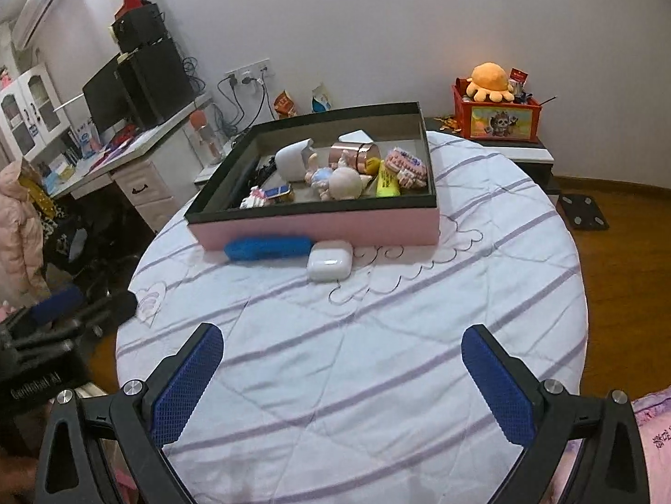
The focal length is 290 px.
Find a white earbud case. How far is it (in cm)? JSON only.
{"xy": [329, 262], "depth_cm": 26.3}
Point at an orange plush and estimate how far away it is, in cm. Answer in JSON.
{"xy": [489, 80], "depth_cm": 79.9}
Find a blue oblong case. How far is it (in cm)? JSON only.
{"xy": [268, 247], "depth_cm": 29.3}
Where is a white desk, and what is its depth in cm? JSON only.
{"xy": [132, 169], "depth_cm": 91.8}
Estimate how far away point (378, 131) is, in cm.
41.7
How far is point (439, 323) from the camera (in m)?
0.21
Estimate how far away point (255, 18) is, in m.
0.90
